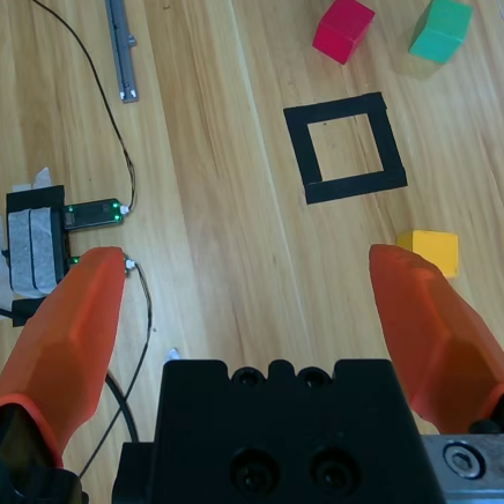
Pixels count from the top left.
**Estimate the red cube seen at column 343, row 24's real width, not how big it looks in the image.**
0.041m

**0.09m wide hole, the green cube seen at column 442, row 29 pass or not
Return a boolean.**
true

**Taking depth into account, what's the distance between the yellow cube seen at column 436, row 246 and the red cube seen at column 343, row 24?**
0.226m

